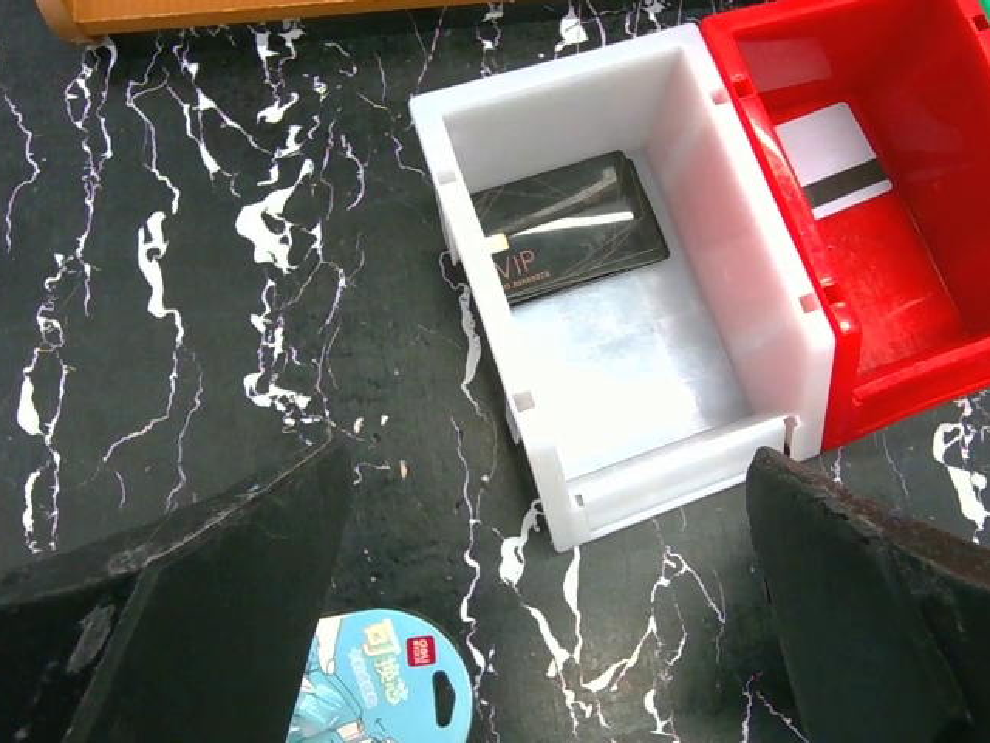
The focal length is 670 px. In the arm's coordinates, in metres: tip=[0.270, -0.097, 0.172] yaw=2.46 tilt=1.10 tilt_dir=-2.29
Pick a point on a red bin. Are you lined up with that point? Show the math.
Red bin: at (924, 186)
Spot straight below the gripper: (519, 492)
Gap right in the picture ≈ 0.195 m
Gap up in the picture ≈ 0.148 m
Picture right, in the arm's axes = (cos(yaw), sin(yaw)) = (cos(2.46), sin(2.46)) = (-0.777, 0.630)
Picture up, in the arm's axes = (-sin(yaw), cos(yaw)) = (-0.630, -0.777)
Move = gap right × picture right + gap up × picture up = 0.195 × (-0.777, 0.630) + 0.148 × (-0.630, -0.777) = (-0.245, 0.008) m
Target = tip + move = (0.270, -0.097) + (-0.245, 0.008) = (0.025, -0.089) m
Length of the move = √((-0.245)² + 0.008²) = 0.245 m
Lined up (within 0.02 m)? 0.245 ≥ 0.02, so no
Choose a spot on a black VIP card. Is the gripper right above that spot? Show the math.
Black VIP card: at (568, 223)
Spot straight below the gripper: (519, 492)
Gap right in the picture ≈ 0.021 m
Gap up in the picture ≈ 0.126 m
Picture right, in the arm's axes = (cos(yaw), sin(yaw)) = (cos(2.46), sin(2.46)) = (-0.777, 0.630)
Picture up, in the arm's axes = (-sin(yaw), cos(yaw)) = (-0.630, -0.777)
Move = gap right × picture right + gap up × picture up = 0.021 × (-0.777, 0.630) + 0.126 × (-0.630, -0.777) = (-0.096, -0.085) m
Target = tip + move = (0.270, -0.097) + (-0.096, -0.085) = (0.174, -0.182) m
Length of the move = √((-0.096)² + (-0.085)²) = 0.128 m
Lined up (within 0.02 m)? 0.128 ≥ 0.02, so no
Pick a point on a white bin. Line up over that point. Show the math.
White bin: at (664, 362)
Spot straight below the gripper: (519, 492)
Gap right in the picture ≈ 0.068 m
Gap up in the picture ≈ 0.061 m
Picture right, in the arm's axes = (cos(yaw), sin(yaw)) = (cos(2.46), sin(2.46)) = (-0.777, 0.630)
Picture up, in the arm's axes = (-sin(yaw), cos(yaw)) = (-0.630, -0.777)
Move = gap right × picture right + gap up × picture up = 0.068 × (-0.777, 0.630) + 0.061 × (-0.630, -0.777) = (-0.091, -0.005) m
Target = tip + move = (0.270, -0.097) + (-0.091, -0.005) = (0.179, -0.102) m
Length of the move = √((-0.091)² + (-0.005)²) = 0.091 m
Lined up already (within 0.02 m)? 0.091 ≥ 0.02, so no
